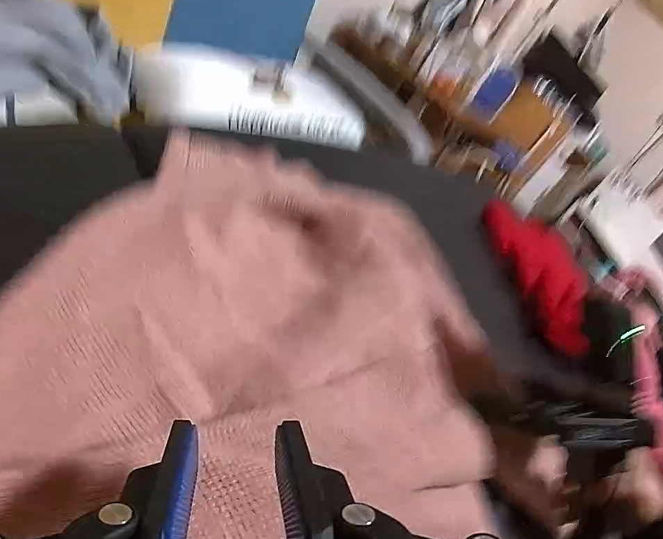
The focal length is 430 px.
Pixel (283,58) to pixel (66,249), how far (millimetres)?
891 mm
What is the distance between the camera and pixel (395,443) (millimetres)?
273 mm
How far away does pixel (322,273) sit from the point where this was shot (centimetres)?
33.9 cm
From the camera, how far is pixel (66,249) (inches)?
9.2 in
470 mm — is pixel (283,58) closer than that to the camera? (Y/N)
N
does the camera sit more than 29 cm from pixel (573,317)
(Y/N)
Y
